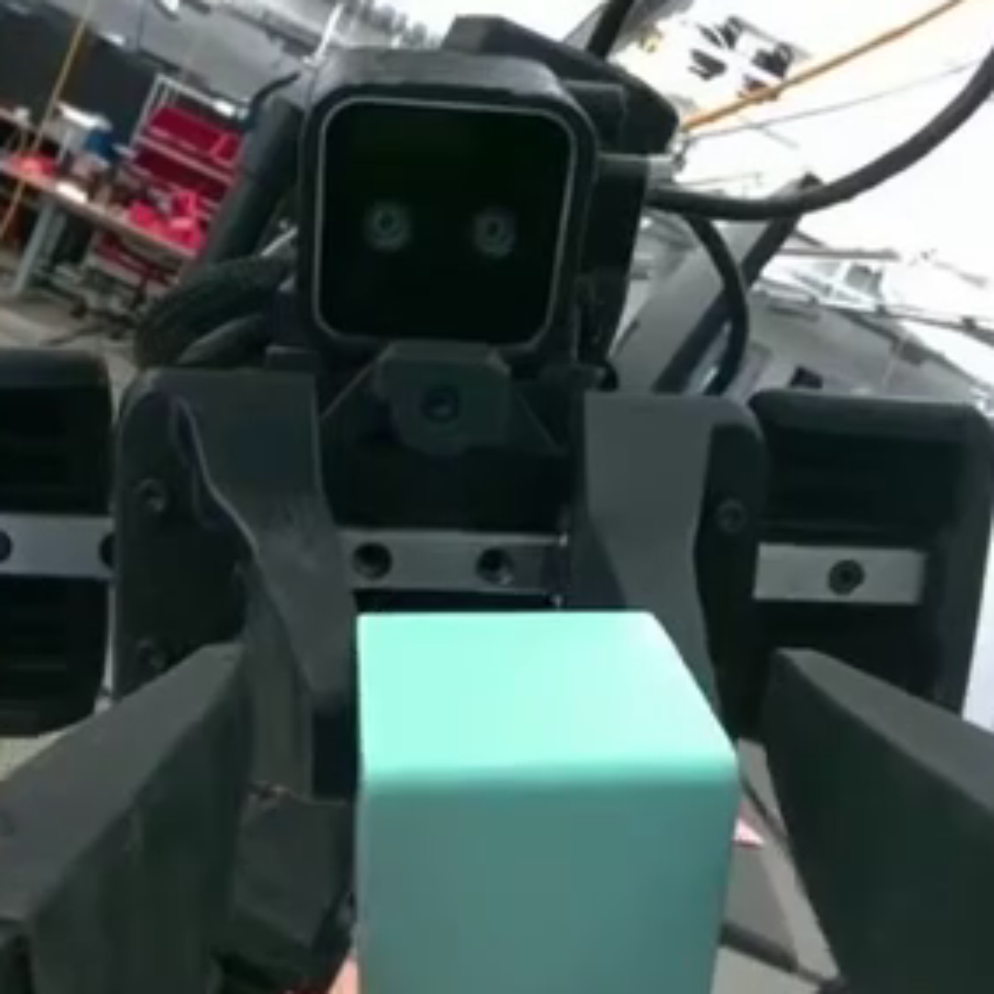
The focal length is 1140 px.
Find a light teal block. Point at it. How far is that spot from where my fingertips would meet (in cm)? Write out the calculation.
Where the fingertips would meet: at (517, 695), depth ~ 11.0 cm
Light teal block: at (547, 806), depth ~ 8.5 cm
Ahead = object depth - fingertip depth = 8.5 - 11.0 = -2.5 cm
Right of the fingertips ~ 0.0 cm
Down from the fingertips ~ 0.4 cm
Distance = sqrt(ahead**2 + right**2 + down**2) = sqrt((-2.5)**2 + 0.0**2 + 0.4**2) = 2.5 cm
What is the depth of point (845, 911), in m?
0.090
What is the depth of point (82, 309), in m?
5.718
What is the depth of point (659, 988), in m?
0.092
